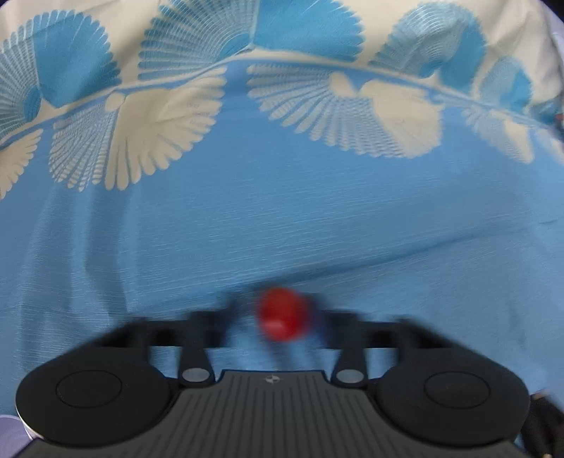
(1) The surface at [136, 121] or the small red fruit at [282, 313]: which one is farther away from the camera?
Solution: the surface at [136, 121]
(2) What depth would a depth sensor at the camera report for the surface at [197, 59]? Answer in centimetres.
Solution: around 24.7 cm
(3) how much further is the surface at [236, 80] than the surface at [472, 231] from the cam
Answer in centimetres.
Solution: around 4.7 cm
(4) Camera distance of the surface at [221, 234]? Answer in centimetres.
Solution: around 18.6 cm
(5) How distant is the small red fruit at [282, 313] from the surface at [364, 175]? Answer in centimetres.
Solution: around 15.0 cm
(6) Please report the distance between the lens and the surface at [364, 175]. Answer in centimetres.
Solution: around 22.0 cm
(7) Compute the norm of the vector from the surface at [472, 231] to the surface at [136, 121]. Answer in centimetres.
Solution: around 35.3 cm
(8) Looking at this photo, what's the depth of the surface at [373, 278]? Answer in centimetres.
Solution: around 17.4 cm
